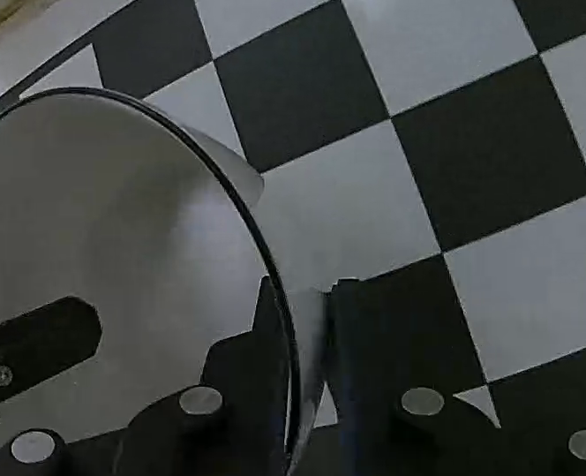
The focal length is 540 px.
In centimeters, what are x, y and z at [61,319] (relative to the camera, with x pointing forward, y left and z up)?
(14.3, 6.5, -2.4)

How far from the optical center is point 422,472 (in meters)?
0.070

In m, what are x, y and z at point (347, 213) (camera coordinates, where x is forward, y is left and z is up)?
(0.147, -0.015, 0.007)

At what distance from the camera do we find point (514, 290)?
13.3cm

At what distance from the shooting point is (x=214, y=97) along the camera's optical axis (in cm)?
15.9

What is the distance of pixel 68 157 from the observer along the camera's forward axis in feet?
0.464

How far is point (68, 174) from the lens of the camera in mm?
145

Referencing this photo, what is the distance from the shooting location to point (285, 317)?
0.348 ft

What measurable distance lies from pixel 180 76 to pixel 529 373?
13.4 centimetres

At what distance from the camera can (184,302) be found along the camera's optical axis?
16.6 cm

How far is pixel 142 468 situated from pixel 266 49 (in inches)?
4.76

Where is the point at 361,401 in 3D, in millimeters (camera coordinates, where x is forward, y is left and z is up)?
(84, -11, -26)

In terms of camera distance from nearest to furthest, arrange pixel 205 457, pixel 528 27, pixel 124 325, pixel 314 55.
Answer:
pixel 205 457
pixel 528 27
pixel 314 55
pixel 124 325

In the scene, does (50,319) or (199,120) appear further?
(199,120)

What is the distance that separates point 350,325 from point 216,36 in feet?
0.328

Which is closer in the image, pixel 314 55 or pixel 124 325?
pixel 314 55

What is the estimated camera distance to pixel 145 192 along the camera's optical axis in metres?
0.157

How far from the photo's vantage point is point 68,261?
0.522 ft

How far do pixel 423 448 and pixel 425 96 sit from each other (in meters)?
0.093

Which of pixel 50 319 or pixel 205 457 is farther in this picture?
pixel 50 319

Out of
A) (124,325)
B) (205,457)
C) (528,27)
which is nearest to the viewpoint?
(205,457)

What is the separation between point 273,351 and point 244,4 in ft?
0.349

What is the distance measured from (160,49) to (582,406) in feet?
0.545
